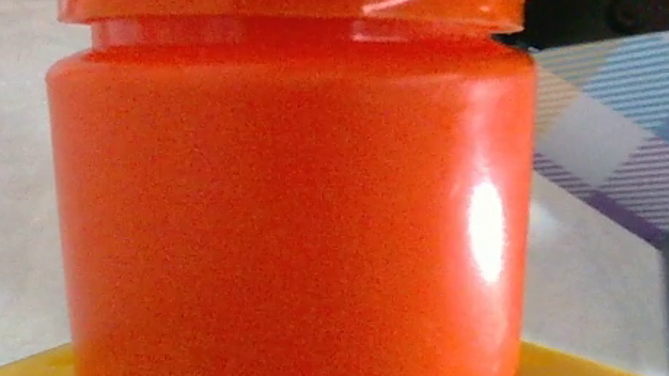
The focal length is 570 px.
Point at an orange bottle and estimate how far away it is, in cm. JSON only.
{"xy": [292, 118], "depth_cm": 4.7}
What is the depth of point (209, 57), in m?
0.049
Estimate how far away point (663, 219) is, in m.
0.647
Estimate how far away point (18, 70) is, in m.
0.430
